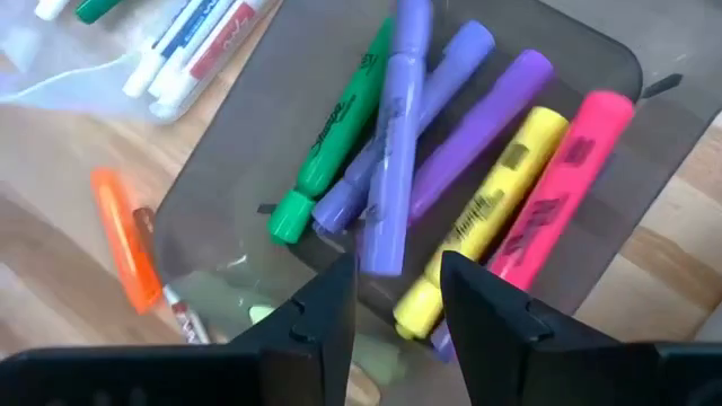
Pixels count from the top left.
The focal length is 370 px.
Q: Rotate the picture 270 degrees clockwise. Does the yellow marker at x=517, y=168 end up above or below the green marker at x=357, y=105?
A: above
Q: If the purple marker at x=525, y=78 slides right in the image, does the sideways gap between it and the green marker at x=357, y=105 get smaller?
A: no
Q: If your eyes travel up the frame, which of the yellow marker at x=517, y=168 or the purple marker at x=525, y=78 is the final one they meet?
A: the purple marker
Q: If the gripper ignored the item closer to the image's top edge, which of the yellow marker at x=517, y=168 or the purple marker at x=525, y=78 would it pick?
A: the yellow marker
